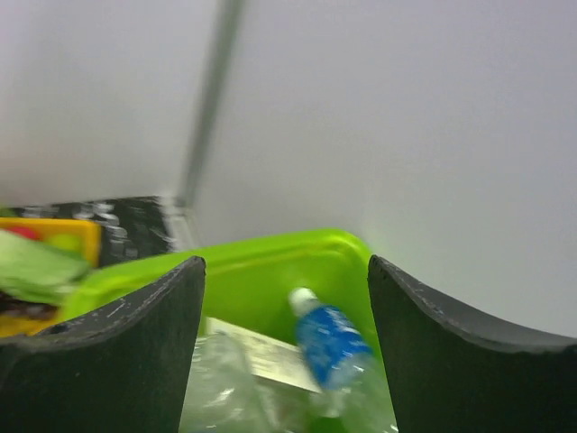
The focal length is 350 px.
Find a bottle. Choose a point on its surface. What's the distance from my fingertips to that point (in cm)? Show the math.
Where the fingertips would meet: pixel (287, 266), depth ≈ 14.9 cm
Bottle: pixel (345, 369), depth ≈ 36.2 cm
Forward = object depth − fingertip depth = 36.2 − 14.9 = 21.3 cm
Right of the fingertips ≈ 5.7 cm
Down from the fingertips ≈ 13.4 cm
Distance = √(forward² + right² + down²) = √(21.3² + 5.7² + 13.4²) = 25.8 cm
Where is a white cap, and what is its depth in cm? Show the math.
Pixel: (301, 297)
Edge pixels: (291, 305), (314, 294)
Size in pixels = √((314 − 291)² + (305 − 294)²) = 25 px
Real size ≈ 3.1 cm
Depth = focal length × real size ÷ size in pixels = 350 × 3.1 ÷ 25 = 43.4 cm
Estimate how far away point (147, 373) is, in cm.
8.7
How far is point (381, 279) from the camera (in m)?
0.13
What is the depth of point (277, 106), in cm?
52.3
